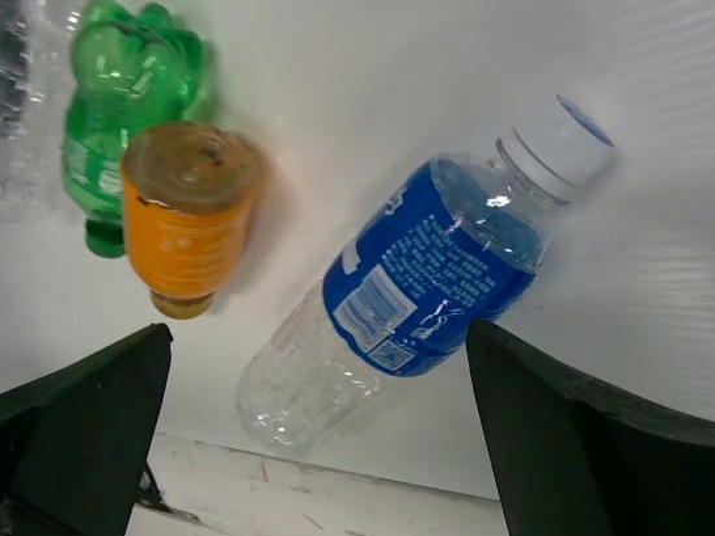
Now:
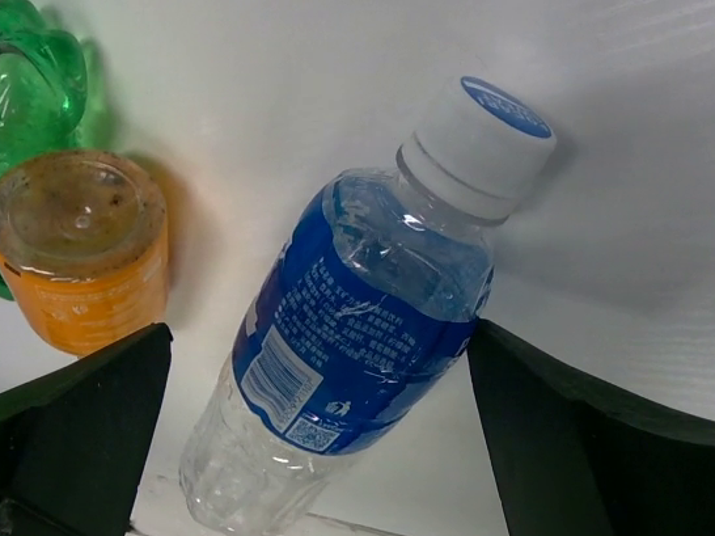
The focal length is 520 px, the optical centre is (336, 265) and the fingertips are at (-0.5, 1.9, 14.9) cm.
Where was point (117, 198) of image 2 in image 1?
[219, 161]
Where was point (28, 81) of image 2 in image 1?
[163, 66]
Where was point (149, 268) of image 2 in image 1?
[240, 217]
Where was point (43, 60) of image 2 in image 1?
[176, 51]
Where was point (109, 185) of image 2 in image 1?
[214, 151]
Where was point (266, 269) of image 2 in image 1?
[350, 231]
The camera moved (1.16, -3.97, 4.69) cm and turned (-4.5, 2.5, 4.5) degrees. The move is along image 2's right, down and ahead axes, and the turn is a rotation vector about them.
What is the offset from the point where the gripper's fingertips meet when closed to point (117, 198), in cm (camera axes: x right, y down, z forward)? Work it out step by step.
Match in image 1: (219, 161)
Lens distortion: small
Corrected for the turn = (219, 161) rotated by (4.5, -2.5, -4.5) degrees = (183, 127)
Parallax in y = 127 − 198 = -71 px
Pixels from centre = 127 − 265 = -138 px
Depth = (focal length × move down − pixels from centre × move ahead) ÷ parallax = (520 × (-3.97) − (-138) × 4.69) ÷ (-71) = (-2064.4 − (-647.22)) ÷ (-71) = -1417.18 ÷ (-71) = 20.0 cm
Right of the camera = (x − centre x) × depth ÷ focal length = (117 − 336) × 20.0 ÷ 520 = -8.4 cm
Down from the camera = (y − centre y) × depth ÷ focal length = (198 − 265) × 20.0 ÷ 520 = -2.6 cm
Offset = (right, down, depth) − fingertips = (-8.4, -2.6, 20.0) − (-0.5, 1.9, 14.9) = (-7.9, -4.5, 5.1) cm
Is that point where the fingertips would close? no
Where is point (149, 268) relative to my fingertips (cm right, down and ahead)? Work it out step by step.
Match in image 1: (240, 217)
Lens distortion: small
Corrected for the turn = (240, 217) rotated by (4.5, -2.5, -4.5) degrees = (210, 184)
Parallax in y = 184 − 268 = -84 px
Pixels from centre = 184 − 265 = -81 px
Depth = (focal length × move down − pixels from centre × move ahead) ÷ parallax = (520 × (-3.97) − (-81) × 4.69) ÷ (-84) = (-2064.4 − (-379.89)) ÷ (-84) = -1684.51 ÷ (-84) = 20.1 cm
Right of the camera = (x − centre x) × depth ÷ focal length = (149 − 336) × 20.1 ÷ 520 = -7.2 cm
Down from the camera = (y − centre y) × depth ÷ focal length = (268 − 265) × 20.1 ÷ 520 = 0.1 cm
Offset = (right, down, depth) − fingertips = (-7.2, 0.1, 20.1) − (-0.5, 1.9, 14.9) = (-6.7, -1.8, 5.2) cm
Is that point where the fingertips would close? no
